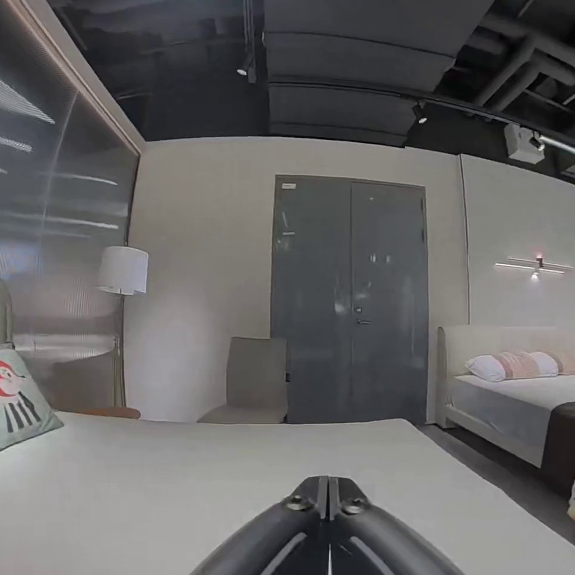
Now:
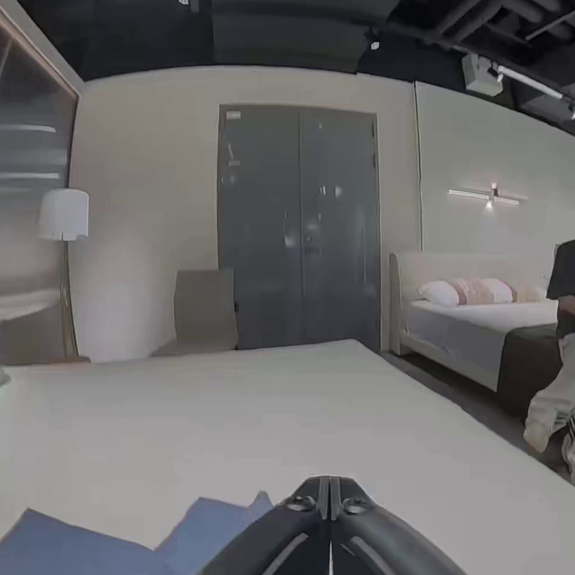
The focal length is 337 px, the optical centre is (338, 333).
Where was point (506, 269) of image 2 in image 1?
[551, 341]
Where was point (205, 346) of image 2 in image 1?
[255, 413]
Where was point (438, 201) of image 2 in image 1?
[484, 273]
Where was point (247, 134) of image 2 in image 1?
[302, 205]
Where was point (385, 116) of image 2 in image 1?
[433, 190]
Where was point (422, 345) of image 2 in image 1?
[467, 419]
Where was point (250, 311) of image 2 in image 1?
[300, 380]
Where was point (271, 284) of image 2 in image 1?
[320, 353]
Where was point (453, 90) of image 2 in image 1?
[497, 161]
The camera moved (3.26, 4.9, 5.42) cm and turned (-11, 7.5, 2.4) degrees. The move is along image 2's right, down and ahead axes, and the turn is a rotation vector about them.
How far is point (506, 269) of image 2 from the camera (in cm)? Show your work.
Same point in image 1: (551, 341)
Lens distortion: too large to triangulate
Depth ≈ 319.3 cm
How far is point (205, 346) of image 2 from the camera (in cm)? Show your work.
Same point in image 1: (255, 413)
Lens distortion: too large to triangulate
Depth ≈ 172.1 cm
